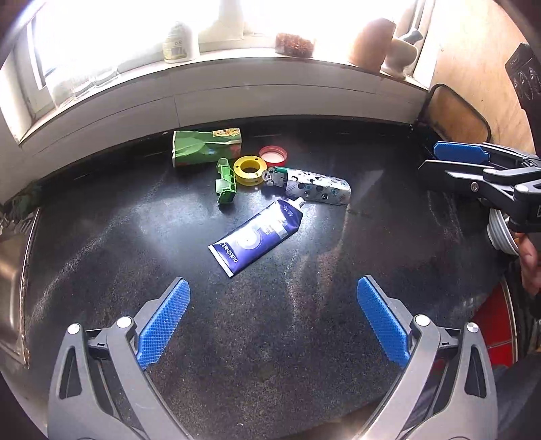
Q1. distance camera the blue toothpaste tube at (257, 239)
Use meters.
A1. Along the camera's viewing axis, the blue toothpaste tube at (257, 239) is 0.280 meters out.

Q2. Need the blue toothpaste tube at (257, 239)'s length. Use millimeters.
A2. Measured end to end, the blue toothpaste tube at (257, 239) is approximately 144 millimeters.

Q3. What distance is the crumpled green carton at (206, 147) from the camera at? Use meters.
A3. The distance between the lens and the crumpled green carton at (206, 147) is 0.333 meters.

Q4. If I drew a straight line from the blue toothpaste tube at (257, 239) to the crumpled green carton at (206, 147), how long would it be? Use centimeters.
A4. The direct distance between the blue toothpaste tube at (257, 239) and the crumpled green carton at (206, 147) works out to 18.5 centimeters.

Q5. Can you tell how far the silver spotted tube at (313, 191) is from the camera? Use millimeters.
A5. In this image, the depth of the silver spotted tube at (313, 191) is roughly 325 millimeters.

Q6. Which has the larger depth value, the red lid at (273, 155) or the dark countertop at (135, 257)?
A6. As for the red lid at (273, 155) and the dark countertop at (135, 257), the farther away is the red lid.

